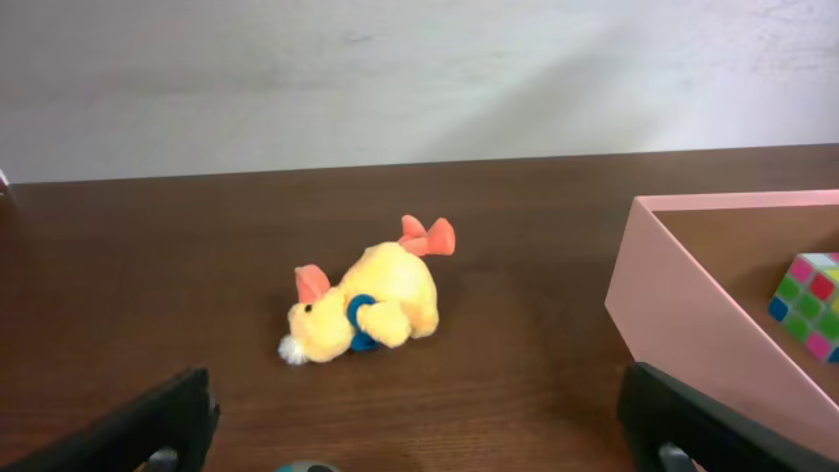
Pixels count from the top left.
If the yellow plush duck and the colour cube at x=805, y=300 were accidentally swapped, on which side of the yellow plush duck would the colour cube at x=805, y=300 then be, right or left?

left

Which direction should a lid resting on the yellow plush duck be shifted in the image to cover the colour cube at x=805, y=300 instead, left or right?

right

